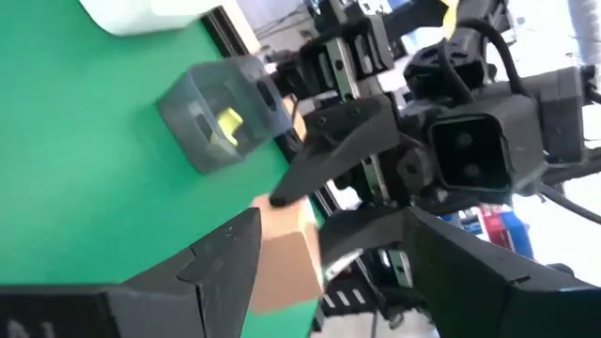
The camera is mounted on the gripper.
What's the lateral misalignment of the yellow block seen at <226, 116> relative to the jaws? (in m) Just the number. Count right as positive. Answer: -0.131
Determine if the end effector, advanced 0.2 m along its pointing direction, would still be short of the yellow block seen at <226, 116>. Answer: Yes
